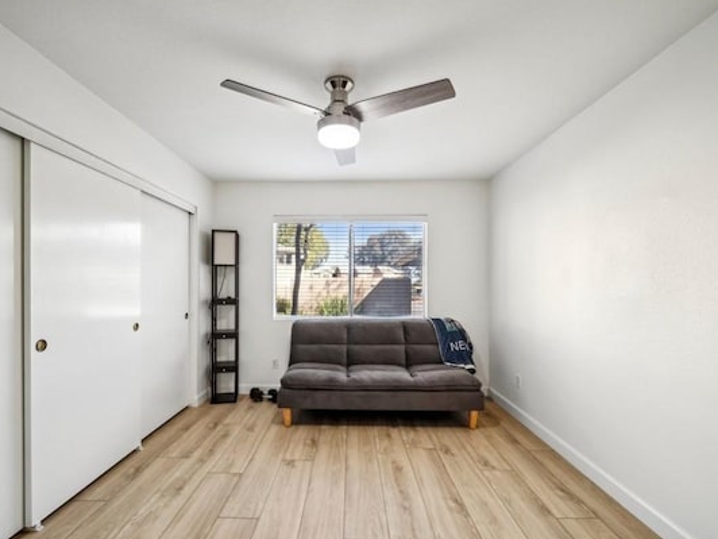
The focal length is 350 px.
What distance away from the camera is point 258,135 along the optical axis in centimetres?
277

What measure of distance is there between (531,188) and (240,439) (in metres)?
3.27

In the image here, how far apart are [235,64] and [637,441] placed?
2.99 m

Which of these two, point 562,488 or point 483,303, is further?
point 483,303

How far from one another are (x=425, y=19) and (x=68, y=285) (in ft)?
7.66

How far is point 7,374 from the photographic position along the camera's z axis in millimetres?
1635

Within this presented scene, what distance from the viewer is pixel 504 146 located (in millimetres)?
3105

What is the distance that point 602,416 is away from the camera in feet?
7.31

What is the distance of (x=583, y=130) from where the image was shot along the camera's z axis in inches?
96.6

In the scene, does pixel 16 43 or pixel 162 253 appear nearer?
pixel 16 43

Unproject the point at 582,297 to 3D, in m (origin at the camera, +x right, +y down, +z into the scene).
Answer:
(1.53, 0.20, 2.46)

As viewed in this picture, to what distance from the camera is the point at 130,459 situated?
2.44 metres

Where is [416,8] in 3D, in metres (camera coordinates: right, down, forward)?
(0.24, -1.11, 1.52)

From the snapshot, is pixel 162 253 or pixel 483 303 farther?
pixel 483 303

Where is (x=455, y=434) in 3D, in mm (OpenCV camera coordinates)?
(809, 1394, 2973)

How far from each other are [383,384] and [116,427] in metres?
2.03

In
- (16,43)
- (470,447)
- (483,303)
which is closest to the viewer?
(16,43)

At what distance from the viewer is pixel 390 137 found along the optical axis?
284 cm

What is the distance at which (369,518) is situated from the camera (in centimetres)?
187

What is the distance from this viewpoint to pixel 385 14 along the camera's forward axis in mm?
1544

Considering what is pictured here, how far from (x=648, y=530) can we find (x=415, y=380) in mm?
1663

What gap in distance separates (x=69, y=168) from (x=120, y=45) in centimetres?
77

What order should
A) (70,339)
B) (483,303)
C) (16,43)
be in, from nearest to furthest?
(16,43)
(70,339)
(483,303)
